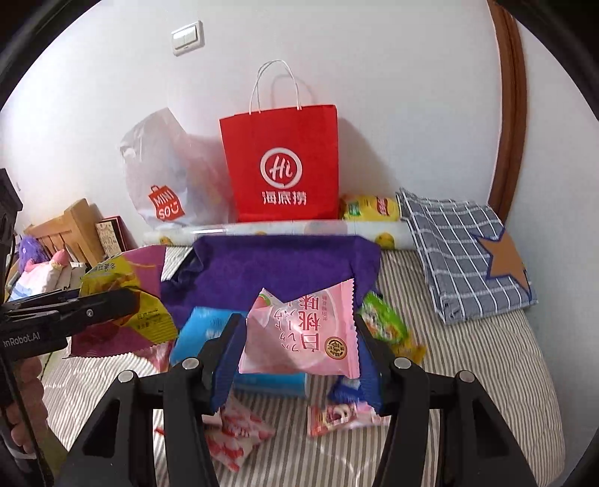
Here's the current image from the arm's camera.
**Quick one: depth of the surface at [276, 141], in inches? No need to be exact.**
From the lens, the surface at [276, 141] is about 15 in away.

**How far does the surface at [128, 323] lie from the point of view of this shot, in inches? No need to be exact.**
The depth of the surface at [128, 323] is 5 in.

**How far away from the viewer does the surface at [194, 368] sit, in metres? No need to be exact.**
Looking through the camera, the surface at [194, 368] is about 0.07 m away.

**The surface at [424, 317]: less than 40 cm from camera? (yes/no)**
Yes.

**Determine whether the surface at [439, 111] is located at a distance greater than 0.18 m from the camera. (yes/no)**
Yes.

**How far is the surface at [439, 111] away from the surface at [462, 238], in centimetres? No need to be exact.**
The surface at [439, 111] and the surface at [462, 238] sit about 30 cm from each other.

